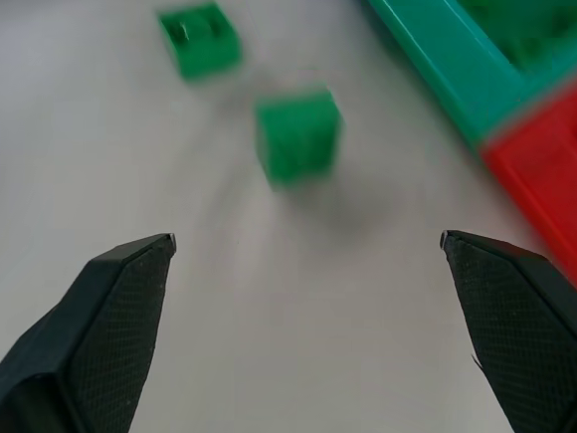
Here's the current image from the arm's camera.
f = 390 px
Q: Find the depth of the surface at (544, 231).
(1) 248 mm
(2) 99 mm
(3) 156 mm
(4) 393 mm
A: 3
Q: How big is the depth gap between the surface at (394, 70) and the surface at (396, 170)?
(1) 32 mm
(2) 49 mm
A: 1
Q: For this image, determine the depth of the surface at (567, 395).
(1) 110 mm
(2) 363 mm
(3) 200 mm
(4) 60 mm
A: 4
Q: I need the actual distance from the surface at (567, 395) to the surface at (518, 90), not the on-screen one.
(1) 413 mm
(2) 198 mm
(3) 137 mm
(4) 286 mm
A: 3
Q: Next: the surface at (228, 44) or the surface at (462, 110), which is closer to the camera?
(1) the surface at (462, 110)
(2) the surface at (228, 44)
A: 1
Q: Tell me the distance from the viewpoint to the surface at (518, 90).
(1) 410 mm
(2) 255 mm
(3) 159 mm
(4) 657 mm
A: 3
